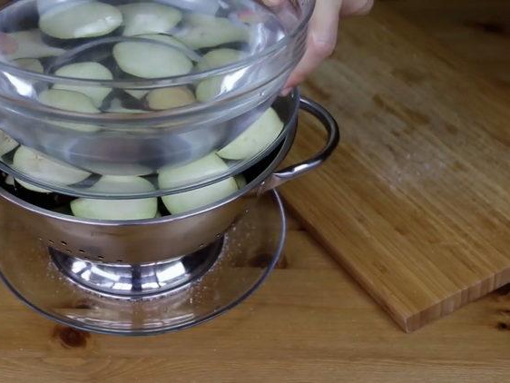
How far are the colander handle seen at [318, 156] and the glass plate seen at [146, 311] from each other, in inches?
It's about 6.8 in.
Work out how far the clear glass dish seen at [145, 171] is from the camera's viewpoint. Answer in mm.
About 784 mm from the camera.
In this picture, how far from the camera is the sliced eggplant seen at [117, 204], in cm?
79.8 cm or so.
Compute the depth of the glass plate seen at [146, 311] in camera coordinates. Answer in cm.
The depth is 86.4 cm.
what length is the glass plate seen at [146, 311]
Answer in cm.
20.7 cm.
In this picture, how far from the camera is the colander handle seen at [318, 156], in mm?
838 mm or so.
